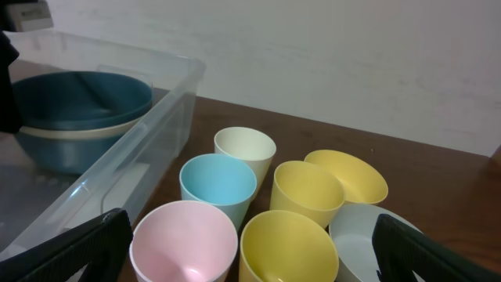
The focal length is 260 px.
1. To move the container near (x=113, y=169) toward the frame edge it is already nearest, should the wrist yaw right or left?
right
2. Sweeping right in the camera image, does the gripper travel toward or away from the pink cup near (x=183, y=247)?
away from
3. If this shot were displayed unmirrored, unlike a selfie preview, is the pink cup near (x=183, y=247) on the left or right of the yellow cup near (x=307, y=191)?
left
